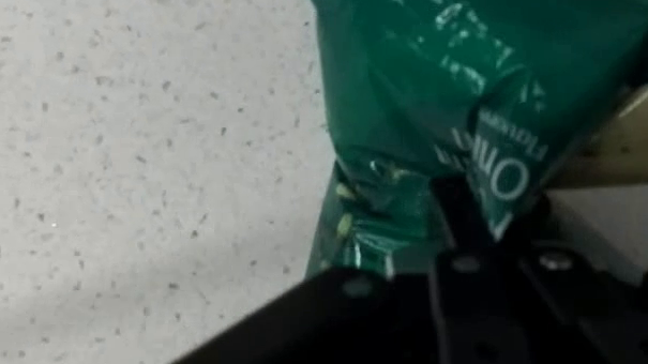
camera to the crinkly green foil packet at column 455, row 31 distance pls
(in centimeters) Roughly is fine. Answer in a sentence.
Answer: The estimated depth of the crinkly green foil packet at column 455, row 31 from the camera is 14 centimeters.
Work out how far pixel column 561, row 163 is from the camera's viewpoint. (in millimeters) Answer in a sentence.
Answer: The camera is separated from pixel column 561, row 163 by 145 millimeters.
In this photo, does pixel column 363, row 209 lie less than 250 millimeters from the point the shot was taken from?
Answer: Yes.
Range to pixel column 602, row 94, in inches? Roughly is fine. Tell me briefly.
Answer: Pixel column 602, row 94 sits 6 inches from the camera.
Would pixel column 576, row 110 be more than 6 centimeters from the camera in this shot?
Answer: Yes.
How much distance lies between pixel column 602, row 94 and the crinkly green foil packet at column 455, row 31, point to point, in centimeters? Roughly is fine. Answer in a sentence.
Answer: The segment joining pixel column 602, row 94 and the crinkly green foil packet at column 455, row 31 has a length of 3 centimeters.
